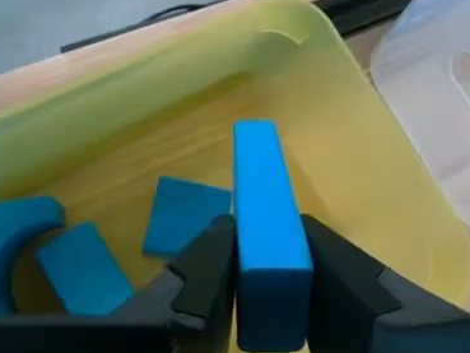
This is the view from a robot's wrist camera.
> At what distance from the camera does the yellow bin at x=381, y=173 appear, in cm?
16.3 cm
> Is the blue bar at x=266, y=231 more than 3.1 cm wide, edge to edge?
no
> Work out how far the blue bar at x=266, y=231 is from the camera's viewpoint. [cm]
8.8 cm
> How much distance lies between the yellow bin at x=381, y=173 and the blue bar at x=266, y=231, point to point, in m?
0.092 m
